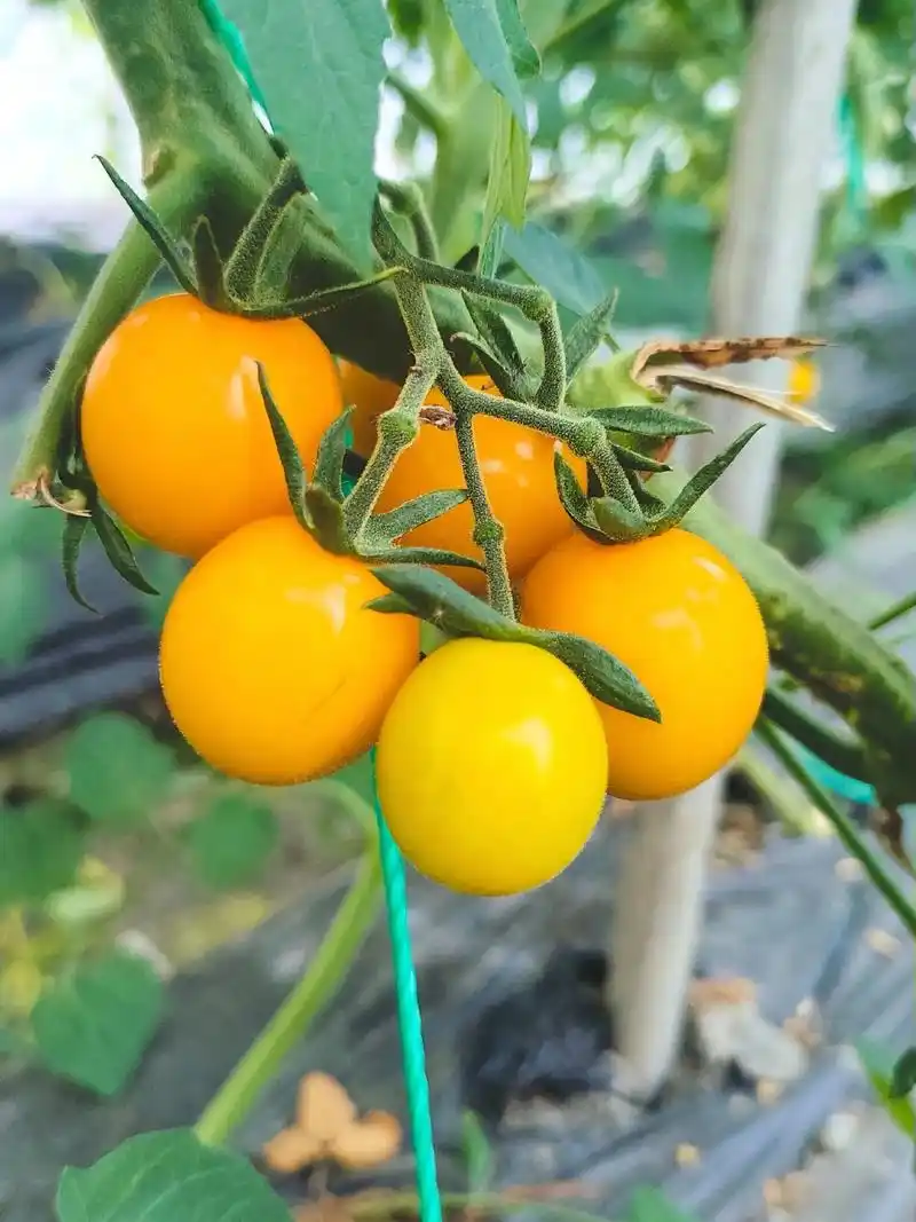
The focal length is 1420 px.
How far is it from the cluster of yellow tomatoes at <360, 664> over to the ripe yellow tomato at <661, 649> (centimeters)? Reply in plain English.
=> About 3.3 cm apart.
Based on this photo, what's the distance between the green plastic twine at <388, 846> and the small green leaflet at <505, 180> (centimeters)? Reply in plain English.
=> The distance is about 9.3 cm.
Who is nearer to the camera, the green plastic twine at <388, 846> or the cluster of yellow tomatoes? Reply in plain English.
=> Closer: the cluster of yellow tomatoes
Range to the ripe yellow tomato at <661, 649> (centimeters)? Reply in plain English.
=> I'd say 15.6 cm.
